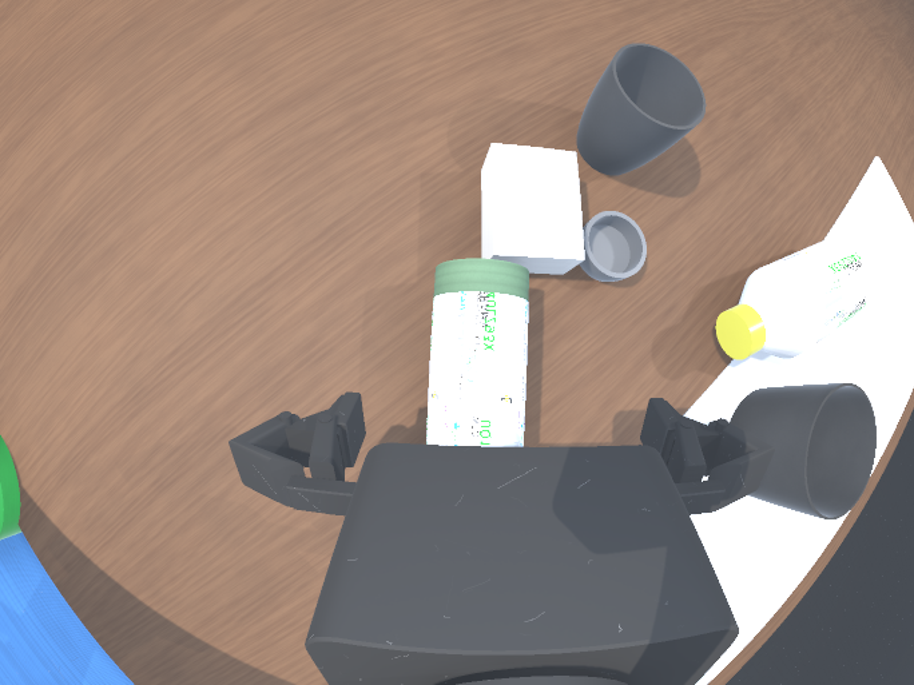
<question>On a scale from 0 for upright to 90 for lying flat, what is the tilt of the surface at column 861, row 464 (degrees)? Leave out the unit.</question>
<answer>0</answer>
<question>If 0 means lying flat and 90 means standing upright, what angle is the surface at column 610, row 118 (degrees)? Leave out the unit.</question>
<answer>88</answer>
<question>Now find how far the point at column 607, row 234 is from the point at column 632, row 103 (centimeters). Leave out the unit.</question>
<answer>8.3</answer>
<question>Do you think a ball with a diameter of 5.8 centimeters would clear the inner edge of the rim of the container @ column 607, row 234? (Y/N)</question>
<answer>N</answer>
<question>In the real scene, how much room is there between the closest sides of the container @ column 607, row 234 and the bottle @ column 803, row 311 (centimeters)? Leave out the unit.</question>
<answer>5.5</answer>
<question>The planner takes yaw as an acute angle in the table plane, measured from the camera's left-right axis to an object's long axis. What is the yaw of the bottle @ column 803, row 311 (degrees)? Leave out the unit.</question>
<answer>19</answer>
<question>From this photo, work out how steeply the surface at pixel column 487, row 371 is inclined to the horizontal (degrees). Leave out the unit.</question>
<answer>1</answer>
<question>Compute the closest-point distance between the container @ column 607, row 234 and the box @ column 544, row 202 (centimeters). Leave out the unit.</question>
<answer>0.7</answer>
